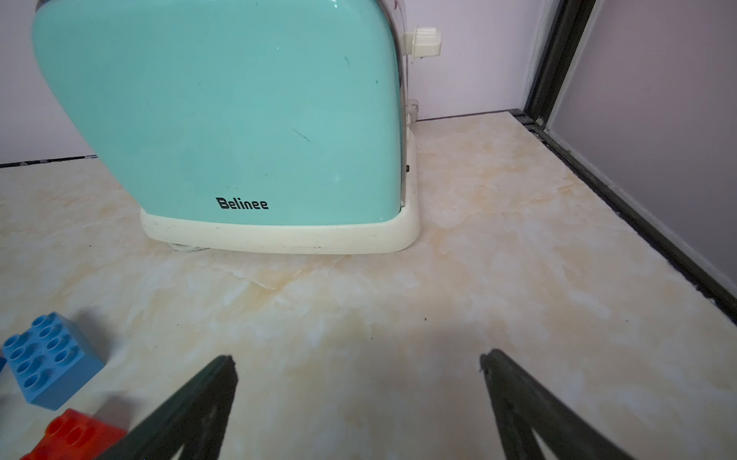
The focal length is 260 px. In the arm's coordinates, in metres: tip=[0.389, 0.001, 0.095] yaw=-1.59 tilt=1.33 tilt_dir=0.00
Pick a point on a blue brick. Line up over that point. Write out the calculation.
Blue brick: pixel (62, 365)
Spot straight below the gripper: (376, 437)
Offset right in the image ~ -0.207 m
Offset up in the image ~ 0.033 m
Image right, in the arm's axes = (cos(yaw), sin(yaw)) = (cos(-1.59), sin(-1.59)) = (-0.019, -1.000)
Image up, in the arm's axes = (-sin(yaw), cos(yaw)) = (1.000, -0.019)
Move = offset right * image right + offset up * image up = -0.207 * (-0.019, -1.000) + 0.033 * (1.000, -0.019) = (0.037, 0.206) m
Target = tip + move = (0.389, 0.001) + (0.037, 0.206) = (0.426, 0.207) m
Length of the move = sqrt(0.037**2 + 0.206**2) = 0.209 m
Lined up before moving (within 0.02 m)? 0.209 >= 0.02, so no
